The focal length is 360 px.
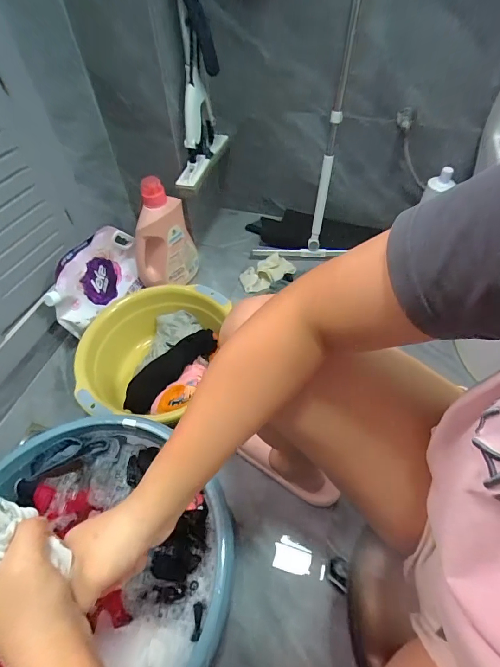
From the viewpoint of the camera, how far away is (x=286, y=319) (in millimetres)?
309

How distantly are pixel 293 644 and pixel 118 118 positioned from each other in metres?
1.290

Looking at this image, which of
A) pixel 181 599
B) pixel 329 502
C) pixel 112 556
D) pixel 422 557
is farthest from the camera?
pixel 329 502

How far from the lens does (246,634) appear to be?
0.599 meters

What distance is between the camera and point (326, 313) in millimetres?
300

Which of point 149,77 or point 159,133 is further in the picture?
point 159,133

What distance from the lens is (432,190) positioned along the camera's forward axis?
983 millimetres

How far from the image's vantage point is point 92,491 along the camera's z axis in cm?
61.5

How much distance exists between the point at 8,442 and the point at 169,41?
103.8 cm

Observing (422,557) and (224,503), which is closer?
(422,557)

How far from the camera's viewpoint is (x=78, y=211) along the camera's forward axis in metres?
1.043

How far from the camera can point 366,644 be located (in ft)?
1.434

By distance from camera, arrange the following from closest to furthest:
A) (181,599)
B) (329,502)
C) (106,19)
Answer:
(181,599) → (329,502) → (106,19)

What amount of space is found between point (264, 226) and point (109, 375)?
0.760m

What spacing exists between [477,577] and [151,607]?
0.462m

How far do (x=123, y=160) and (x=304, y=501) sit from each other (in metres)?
1.090

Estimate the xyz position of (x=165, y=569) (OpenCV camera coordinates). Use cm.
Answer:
(-12.8, 35.9, 53.9)

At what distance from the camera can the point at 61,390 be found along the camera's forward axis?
90.9cm

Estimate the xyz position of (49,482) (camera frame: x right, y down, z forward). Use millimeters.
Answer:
(-353, 263, 626)

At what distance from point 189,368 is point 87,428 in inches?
10.07

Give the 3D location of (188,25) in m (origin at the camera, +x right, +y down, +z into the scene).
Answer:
(-0.153, -0.766, 0.883)

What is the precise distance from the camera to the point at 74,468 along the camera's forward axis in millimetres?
638

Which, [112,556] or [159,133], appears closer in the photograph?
[112,556]
